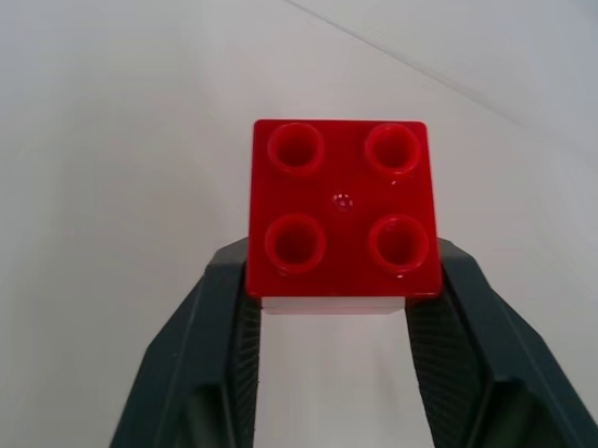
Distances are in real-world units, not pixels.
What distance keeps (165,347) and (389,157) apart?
0.159ft

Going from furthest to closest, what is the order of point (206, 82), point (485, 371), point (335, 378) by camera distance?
point (206, 82), point (335, 378), point (485, 371)

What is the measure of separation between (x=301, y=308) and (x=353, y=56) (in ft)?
0.56

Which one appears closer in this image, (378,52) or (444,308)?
(444,308)

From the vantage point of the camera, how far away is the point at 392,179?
0.07m

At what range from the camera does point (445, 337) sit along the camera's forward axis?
0.07 meters

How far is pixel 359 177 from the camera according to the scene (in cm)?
7.4

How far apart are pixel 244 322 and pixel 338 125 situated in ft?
0.12

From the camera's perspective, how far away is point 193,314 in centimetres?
6.6

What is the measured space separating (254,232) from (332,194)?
15mm

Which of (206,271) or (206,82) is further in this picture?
(206,82)

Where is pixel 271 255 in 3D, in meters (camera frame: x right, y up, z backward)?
(-0.004, -0.005, -0.068)

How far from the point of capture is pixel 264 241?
0.235 feet

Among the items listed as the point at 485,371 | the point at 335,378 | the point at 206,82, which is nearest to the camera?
the point at 485,371

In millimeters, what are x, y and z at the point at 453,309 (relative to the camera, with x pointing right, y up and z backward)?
(24, -13, -67)

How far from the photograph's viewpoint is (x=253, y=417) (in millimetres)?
80

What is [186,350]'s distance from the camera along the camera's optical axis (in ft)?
0.20

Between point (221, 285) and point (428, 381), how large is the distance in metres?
0.04

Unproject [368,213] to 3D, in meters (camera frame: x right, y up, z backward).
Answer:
(0.012, 0.002, -0.073)

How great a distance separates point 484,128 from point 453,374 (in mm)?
171

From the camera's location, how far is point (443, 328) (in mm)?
70

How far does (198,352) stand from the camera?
2.41 inches
